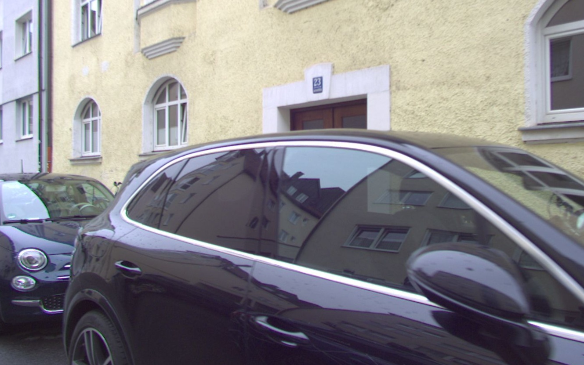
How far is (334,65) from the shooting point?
253 inches

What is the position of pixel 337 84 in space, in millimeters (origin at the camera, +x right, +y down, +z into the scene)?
(668, -1400, 6363)

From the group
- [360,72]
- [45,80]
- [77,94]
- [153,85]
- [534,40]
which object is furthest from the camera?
[45,80]

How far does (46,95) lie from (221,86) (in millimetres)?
8658

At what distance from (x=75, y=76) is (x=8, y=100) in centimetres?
548

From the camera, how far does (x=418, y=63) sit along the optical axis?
555 centimetres

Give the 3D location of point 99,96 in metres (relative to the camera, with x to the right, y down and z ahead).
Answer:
(-4.99, -2.19, 11.46)

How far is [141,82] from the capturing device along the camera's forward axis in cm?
1010

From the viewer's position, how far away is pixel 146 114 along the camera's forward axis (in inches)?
399

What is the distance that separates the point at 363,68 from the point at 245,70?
249 centimetres

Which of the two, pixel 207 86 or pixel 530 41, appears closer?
pixel 530 41

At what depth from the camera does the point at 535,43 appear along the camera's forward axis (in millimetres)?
4682

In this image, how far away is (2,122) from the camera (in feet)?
54.7

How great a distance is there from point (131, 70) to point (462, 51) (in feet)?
26.0

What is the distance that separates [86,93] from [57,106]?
7.13ft

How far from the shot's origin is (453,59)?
5.23 metres

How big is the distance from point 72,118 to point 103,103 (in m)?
1.94

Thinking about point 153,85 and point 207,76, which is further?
point 153,85

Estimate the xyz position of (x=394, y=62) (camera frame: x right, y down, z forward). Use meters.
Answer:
(1.36, -1.55, 5.73)

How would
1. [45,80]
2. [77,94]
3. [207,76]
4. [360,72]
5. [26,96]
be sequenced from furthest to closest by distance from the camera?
[26,96]
[45,80]
[77,94]
[207,76]
[360,72]

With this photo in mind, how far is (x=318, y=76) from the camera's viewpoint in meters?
6.59

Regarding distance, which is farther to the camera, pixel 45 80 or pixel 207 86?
pixel 45 80

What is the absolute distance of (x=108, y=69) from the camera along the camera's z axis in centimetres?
1122
